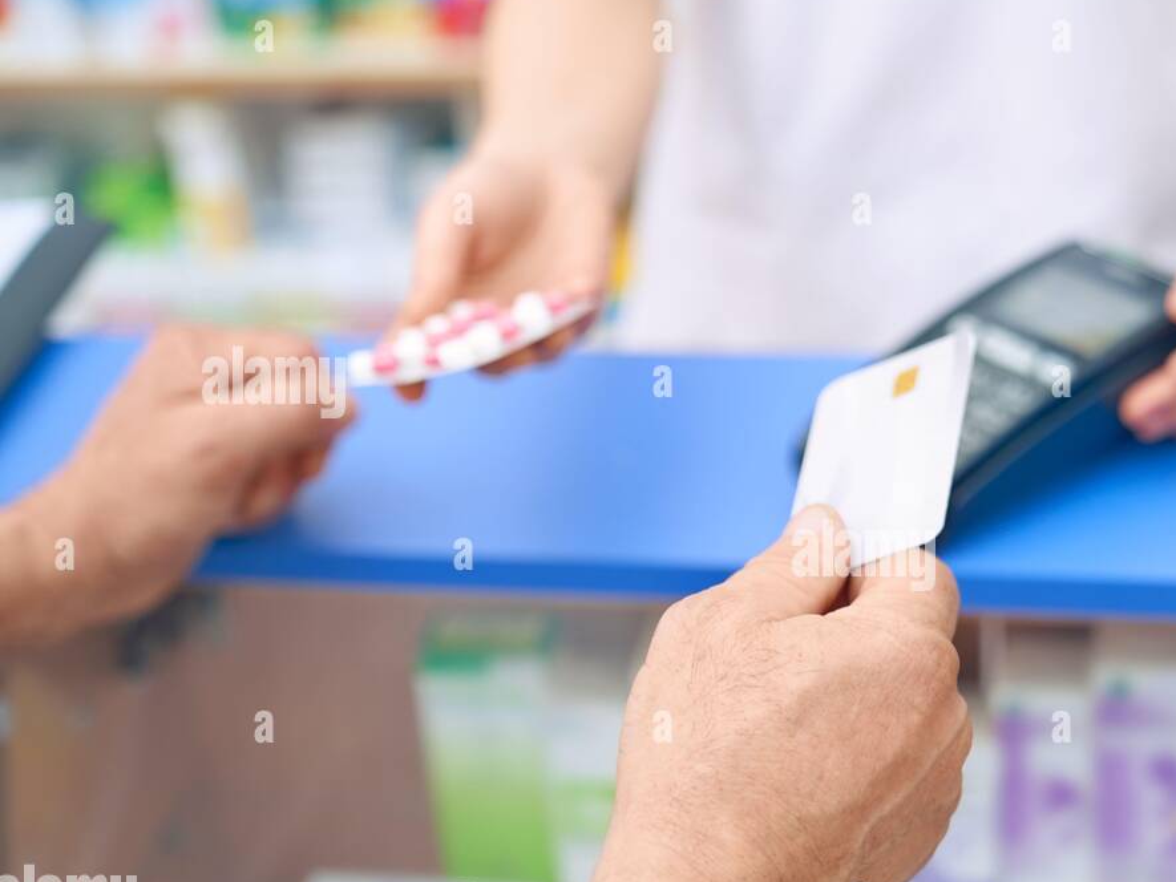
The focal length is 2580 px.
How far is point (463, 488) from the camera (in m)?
1.075
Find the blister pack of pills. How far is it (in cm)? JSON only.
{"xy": [465, 339], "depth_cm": 101.9}
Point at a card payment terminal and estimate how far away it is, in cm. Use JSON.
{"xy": [1054, 365], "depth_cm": 104.1}
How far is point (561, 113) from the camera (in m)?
1.298
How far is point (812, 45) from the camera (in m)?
1.425
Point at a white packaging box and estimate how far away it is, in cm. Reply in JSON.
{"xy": [588, 737], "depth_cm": 116.0}
